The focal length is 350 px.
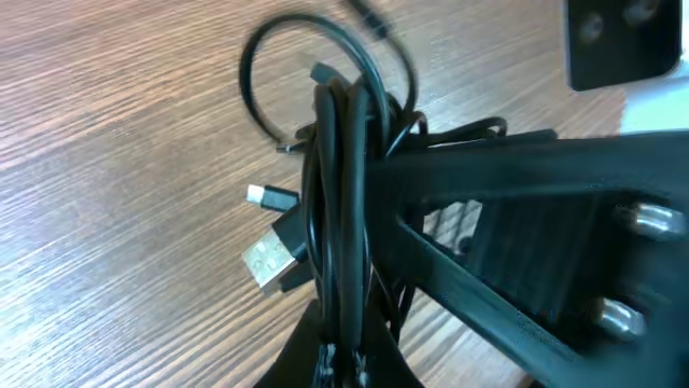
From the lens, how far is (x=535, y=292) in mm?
79

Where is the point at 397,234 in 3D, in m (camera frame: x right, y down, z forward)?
(0.013, 0.009, 0.083)

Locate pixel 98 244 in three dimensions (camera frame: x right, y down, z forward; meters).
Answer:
(-0.141, 0.028, 0.197)

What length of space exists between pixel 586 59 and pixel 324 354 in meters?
0.130

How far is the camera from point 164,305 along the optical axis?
0.207 metres

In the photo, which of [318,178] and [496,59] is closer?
[318,178]

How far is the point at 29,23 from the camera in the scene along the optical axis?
19.3cm

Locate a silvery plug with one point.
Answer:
(261, 264)

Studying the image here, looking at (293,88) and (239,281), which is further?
(293,88)

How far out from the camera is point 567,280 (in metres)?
0.077

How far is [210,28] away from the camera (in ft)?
0.758

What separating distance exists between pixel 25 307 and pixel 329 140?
0.207 m

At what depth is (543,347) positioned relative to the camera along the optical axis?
0.251ft

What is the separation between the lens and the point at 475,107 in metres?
0.315

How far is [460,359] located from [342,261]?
0.858ft

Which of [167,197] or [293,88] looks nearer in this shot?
[167,197]

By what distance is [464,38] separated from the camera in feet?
1.042
